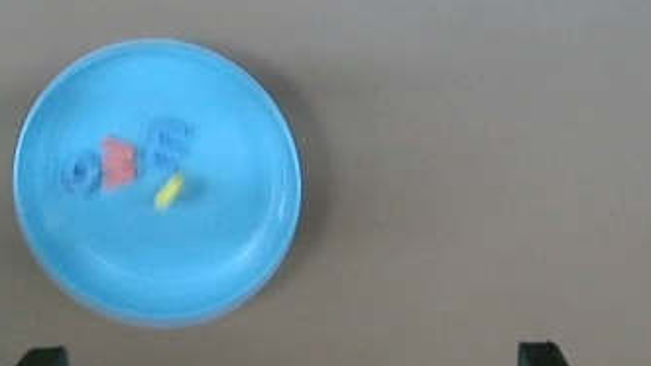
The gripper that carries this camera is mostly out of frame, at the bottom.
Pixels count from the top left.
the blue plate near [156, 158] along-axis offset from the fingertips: 368 mm.
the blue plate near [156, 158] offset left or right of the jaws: Left by 119 mm.
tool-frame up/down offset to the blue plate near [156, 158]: Down by 39 mm.
